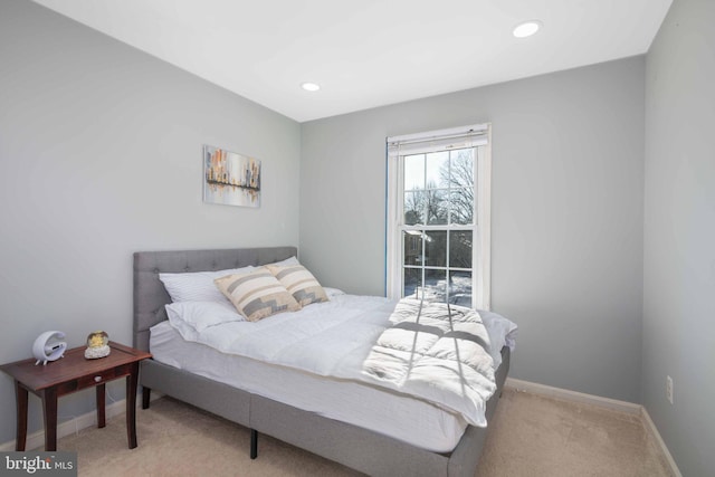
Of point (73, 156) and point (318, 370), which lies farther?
point (73, 156)

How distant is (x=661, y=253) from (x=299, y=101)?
10.1ft

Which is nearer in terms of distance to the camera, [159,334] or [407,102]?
[159,334]

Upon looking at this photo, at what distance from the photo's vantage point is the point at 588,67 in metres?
2.68

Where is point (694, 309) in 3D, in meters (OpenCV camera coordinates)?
(1.65, 0.35, 1.73)

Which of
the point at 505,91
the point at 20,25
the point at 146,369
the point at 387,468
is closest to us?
the point at 387,468

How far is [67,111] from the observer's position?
7.11ft

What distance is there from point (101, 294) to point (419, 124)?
114 inches

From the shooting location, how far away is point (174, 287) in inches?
101

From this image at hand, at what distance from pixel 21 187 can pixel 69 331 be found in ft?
2.95

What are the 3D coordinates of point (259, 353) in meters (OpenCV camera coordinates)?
(-0.53, 0.63, 1.93)

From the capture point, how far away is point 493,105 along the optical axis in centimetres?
303

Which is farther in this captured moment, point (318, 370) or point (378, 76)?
point (378, 76)

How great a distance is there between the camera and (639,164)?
2.53 metres

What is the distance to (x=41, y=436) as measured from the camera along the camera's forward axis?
206cm

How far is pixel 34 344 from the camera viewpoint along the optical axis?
1938mm

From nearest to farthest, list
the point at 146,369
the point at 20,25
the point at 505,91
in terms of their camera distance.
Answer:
1. the point at 20,25
2. the point at 146,369
3. the point at 505,91

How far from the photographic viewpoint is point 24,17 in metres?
1.97

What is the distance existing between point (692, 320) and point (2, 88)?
378 centimetres

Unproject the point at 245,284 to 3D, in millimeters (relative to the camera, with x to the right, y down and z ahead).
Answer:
(-834, 340, 2629)

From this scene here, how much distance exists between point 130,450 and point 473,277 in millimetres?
2735

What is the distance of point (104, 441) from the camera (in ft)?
6.99

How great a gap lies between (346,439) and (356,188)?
2.54m
